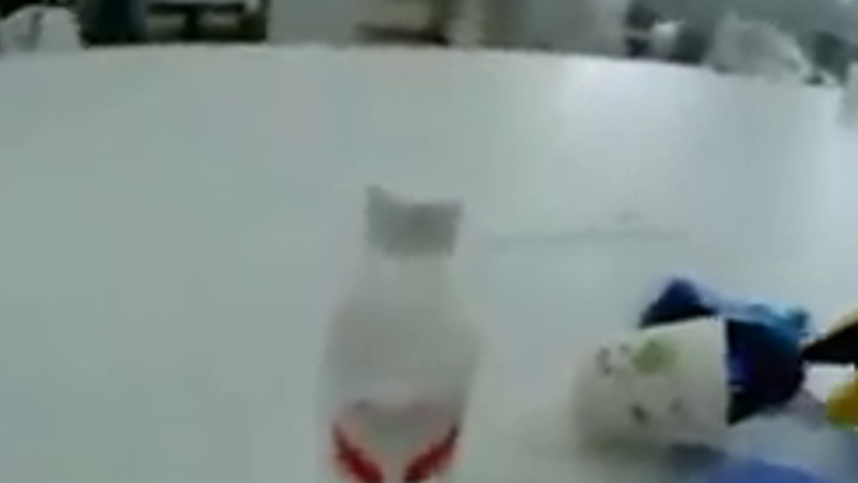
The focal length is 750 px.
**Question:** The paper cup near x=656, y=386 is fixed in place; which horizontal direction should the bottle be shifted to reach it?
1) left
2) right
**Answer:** 2)

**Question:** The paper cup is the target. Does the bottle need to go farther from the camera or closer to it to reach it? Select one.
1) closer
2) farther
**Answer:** 2)

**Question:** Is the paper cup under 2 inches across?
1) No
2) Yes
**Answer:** 1)

